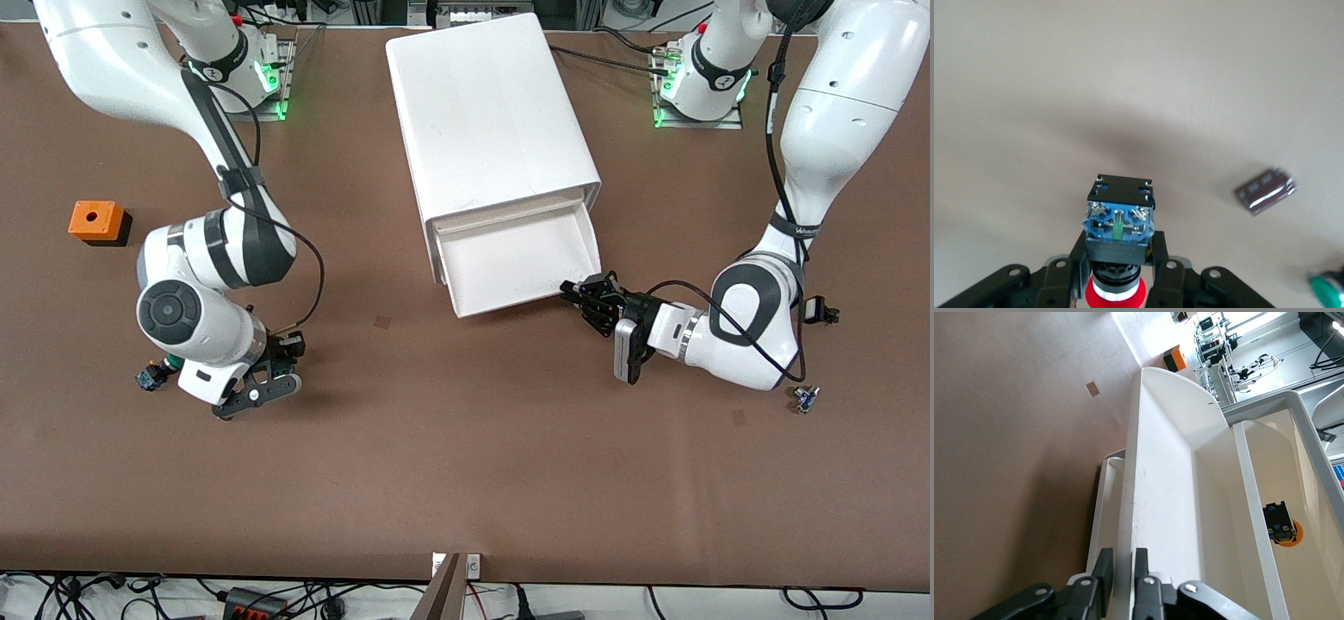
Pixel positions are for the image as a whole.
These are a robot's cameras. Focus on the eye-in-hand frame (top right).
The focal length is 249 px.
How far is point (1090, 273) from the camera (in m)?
0.15
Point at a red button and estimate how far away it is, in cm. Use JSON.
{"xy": [1120, 225], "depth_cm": 12.9}
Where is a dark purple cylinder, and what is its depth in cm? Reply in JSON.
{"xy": [1265, 190], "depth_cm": 25.0}
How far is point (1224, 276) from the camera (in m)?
0.11
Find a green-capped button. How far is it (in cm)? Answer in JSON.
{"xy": [1328, 288], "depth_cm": 27.2}
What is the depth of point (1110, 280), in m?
0.14
